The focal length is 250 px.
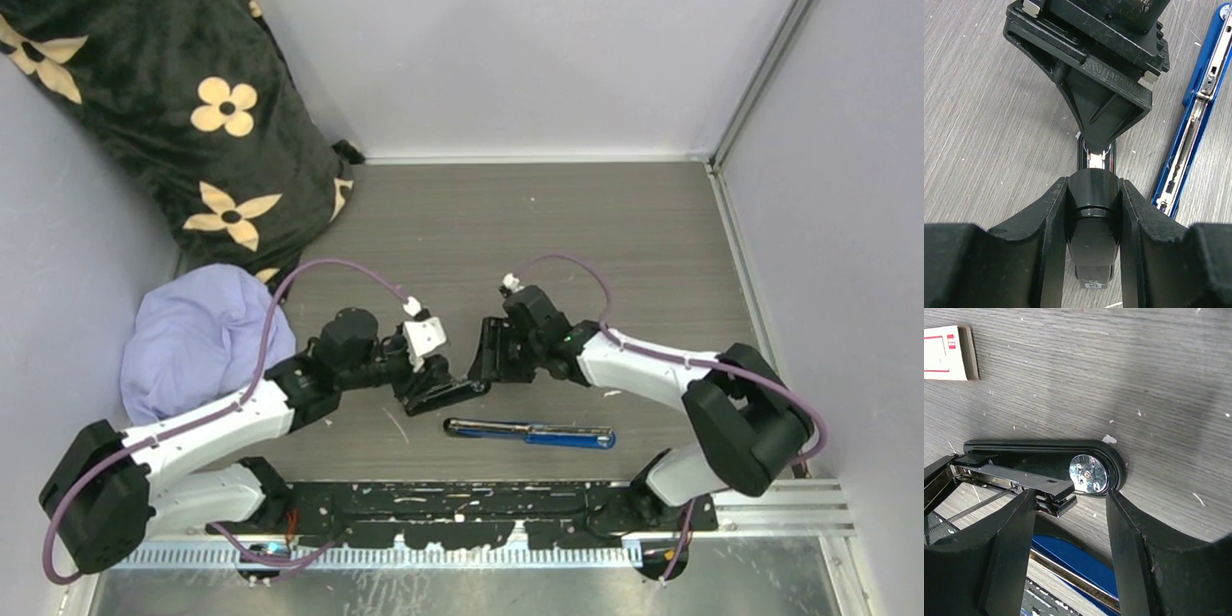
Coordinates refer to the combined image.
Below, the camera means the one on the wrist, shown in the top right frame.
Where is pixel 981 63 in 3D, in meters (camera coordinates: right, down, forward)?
(-0.119, -0.112, 0.318)

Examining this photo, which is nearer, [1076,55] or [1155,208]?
[1155,208]

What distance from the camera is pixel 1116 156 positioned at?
0.271m

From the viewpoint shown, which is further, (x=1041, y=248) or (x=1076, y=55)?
(x=1076, y=55)

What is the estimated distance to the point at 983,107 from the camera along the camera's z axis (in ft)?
0.990

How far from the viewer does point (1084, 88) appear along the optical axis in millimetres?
177

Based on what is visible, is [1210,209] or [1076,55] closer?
[1076,55]

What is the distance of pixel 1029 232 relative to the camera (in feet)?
0.235

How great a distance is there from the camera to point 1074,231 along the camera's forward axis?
115 mm

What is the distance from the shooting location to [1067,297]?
0.241 meters

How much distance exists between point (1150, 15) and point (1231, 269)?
0.149m

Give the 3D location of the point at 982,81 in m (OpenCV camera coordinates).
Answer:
(-0.115, -0.088, 0.311)

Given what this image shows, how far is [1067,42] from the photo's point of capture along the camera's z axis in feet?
0.470

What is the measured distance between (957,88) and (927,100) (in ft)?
0.120

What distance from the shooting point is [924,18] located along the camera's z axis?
0.343 meters

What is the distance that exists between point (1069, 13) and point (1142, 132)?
0.165 meters

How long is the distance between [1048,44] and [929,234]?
13.2 cm
